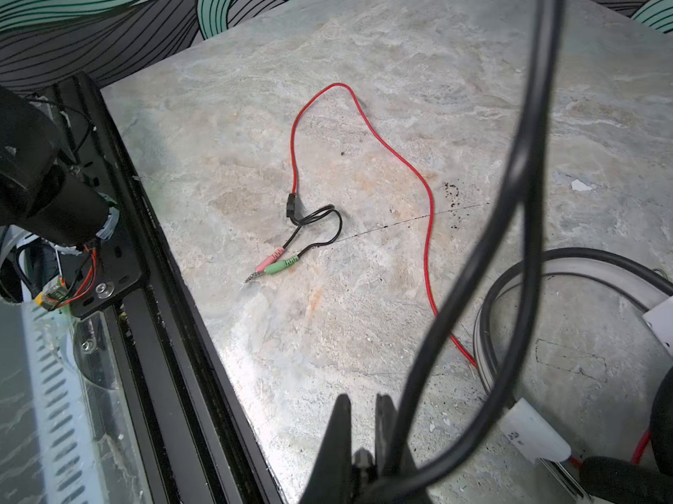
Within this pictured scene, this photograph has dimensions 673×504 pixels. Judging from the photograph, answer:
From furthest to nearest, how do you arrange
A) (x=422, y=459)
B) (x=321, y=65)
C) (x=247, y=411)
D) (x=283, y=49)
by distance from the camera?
(x=283, y=49) > (x=321, y=65) > (x=247, y=411) > (x=422, y=459)

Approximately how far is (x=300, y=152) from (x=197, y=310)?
0.208m

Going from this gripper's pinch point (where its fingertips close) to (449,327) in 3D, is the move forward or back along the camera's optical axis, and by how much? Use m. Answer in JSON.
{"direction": "back", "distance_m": 0.032}

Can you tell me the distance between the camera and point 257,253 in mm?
314

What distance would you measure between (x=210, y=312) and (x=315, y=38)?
430 mm

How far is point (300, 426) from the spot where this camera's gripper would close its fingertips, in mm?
172

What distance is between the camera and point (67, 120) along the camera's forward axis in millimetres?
451

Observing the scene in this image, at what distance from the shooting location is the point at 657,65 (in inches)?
13.52

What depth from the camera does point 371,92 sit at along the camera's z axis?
394 millimetres

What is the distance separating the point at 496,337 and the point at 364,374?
0.120 m

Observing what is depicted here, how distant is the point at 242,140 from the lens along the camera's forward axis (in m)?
0.389

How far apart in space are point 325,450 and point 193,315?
26.8 centimetres

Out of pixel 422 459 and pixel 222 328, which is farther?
pixel 222 328

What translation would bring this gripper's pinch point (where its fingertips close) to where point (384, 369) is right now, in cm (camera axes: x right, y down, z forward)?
(3.5, 4.6, 15.1)

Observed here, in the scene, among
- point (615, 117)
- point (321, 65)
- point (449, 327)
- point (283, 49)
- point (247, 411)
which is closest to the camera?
point (449, 327)

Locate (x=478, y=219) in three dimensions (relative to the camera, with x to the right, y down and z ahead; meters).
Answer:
(0.152, -0.032, 0.290)

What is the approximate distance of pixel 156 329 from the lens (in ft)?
0.964

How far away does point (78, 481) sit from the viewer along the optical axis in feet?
0.810

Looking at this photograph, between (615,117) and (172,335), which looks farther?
(615,117)

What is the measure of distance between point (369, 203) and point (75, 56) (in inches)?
21.02

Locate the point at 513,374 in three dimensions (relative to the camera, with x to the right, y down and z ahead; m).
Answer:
(0.040, 0.026, 0.061)

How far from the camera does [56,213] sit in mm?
293

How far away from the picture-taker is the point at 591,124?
0.319 meters

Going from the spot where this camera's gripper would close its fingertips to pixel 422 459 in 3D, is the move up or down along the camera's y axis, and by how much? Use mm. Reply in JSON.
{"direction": "down", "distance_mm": 100}

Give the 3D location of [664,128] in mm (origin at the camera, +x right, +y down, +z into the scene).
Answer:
(393, -140, 302)

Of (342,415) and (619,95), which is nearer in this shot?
(342,415)

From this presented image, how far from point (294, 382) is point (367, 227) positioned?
0.518 ft
